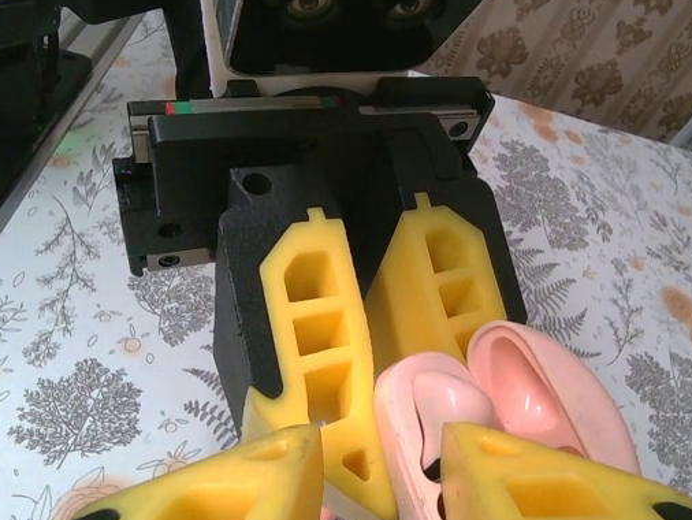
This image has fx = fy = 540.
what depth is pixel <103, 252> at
About 36.4 cm from the camera.
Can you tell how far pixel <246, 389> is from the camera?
Its depth is about 10.5 cm.
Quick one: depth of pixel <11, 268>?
Roughly 34.1 cm from the viewpoint.
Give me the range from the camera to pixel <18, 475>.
27.4 cm from the camera.
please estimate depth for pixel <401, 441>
Roughly 9.7 cm from the viewpoint.
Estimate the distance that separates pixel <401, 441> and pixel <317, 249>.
It comes to 4.0 cm.
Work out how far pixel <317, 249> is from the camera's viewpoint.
I'd estimate 11.0 cm.
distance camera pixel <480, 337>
10.7 cm or so.
